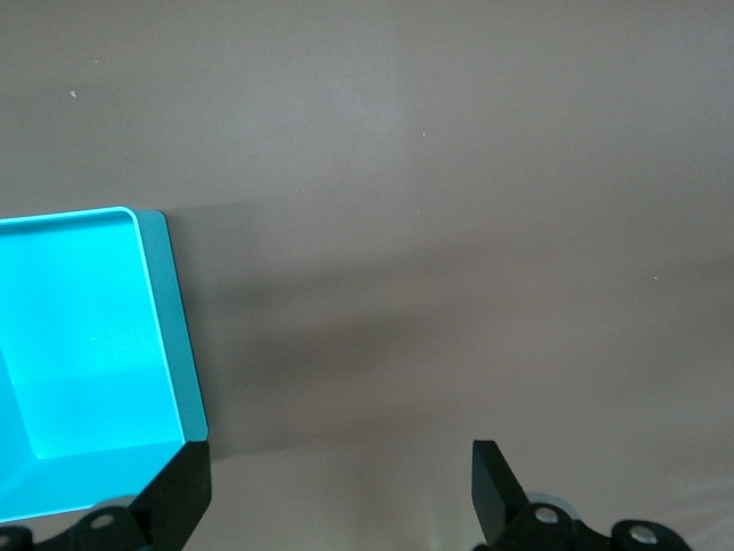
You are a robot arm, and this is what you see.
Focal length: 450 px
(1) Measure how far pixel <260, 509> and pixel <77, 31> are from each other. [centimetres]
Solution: Roughly 63.3 centimetres in a straight line.
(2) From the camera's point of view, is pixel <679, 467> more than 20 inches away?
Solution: Yes
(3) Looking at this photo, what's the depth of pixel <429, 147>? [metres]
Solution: That's 0.537 metres.
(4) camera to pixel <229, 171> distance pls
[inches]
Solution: 20.6 inches, roughly.
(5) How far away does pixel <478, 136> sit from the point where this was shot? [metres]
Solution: It's roughly 0.539 metres from the lens.
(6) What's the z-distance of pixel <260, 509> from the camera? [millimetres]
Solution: Its depth is about 626 millimetres.
